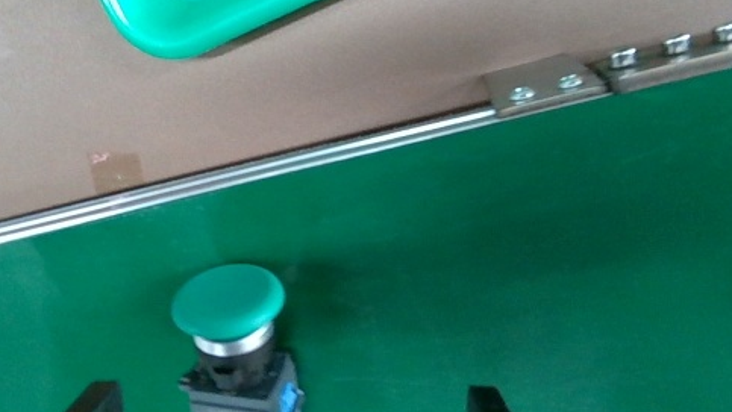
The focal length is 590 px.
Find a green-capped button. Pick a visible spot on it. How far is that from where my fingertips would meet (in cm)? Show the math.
Where the fingertips would meet: pixel (300, 400), depth ~ 16.4 cm
Green-capped button: pixel (235, 299), depth ~ 20.4 cm
Ahead = object depth - fingertip depth = 20.4 - 16.4 = 4.0 cm
Right of the fingertips ~ -2.5 cm
Down from the fingertips ~ -2.1 cm
Total distance = sqrt(ahead**2 + right**2 + down**2) = sqrt(4.0**2 + (-2.5)**2 + (-2.1)**2) = 5.2 cm
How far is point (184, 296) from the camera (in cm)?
20.9
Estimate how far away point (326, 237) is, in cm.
20.9
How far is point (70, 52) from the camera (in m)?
0.282
